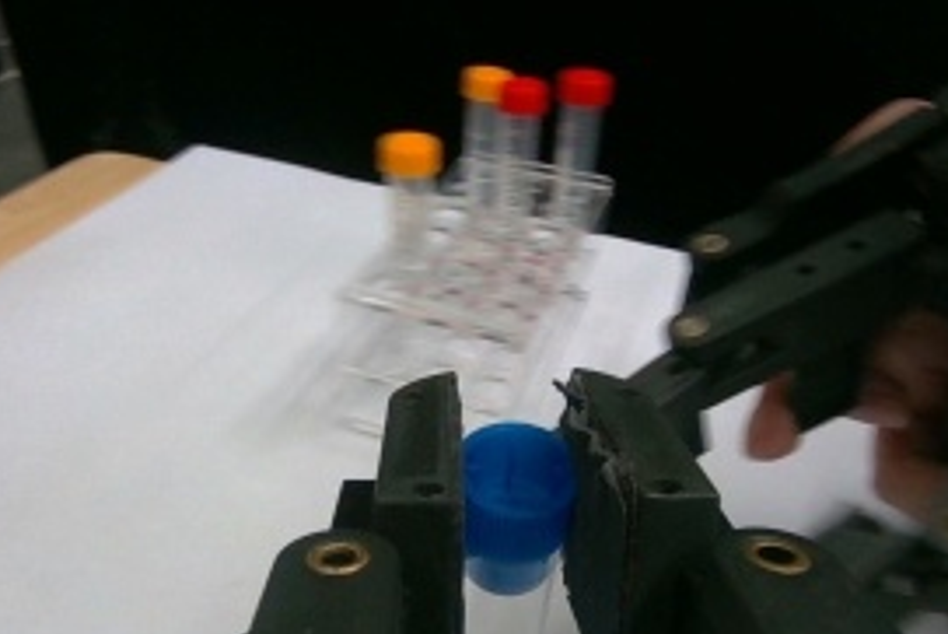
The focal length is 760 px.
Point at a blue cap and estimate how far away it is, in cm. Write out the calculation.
Position in the image: (515, 457)
Edges: (517, 425), (523, 589)
Size in pixels = sqrt((523 - 517)**2 + (589 - 425)**2) = 164 px
Actual size ~ 2.0 cm
Depth = focal length * actual size / size in pixels = 760 * 2.0 / 164 = 9.3 cm
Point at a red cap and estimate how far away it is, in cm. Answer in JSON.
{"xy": [526, 89], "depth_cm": 33.7}
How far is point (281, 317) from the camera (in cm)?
41.2
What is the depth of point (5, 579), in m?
0.277
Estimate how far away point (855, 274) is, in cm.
14.2
